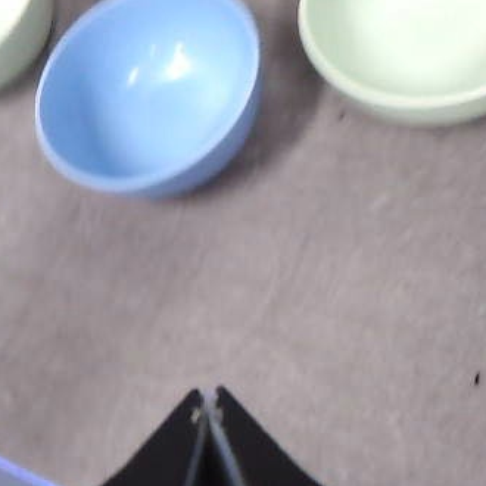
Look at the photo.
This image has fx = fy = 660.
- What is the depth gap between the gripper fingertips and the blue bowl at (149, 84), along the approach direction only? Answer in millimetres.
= 325
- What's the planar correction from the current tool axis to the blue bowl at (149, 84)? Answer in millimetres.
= left 37 and up 34
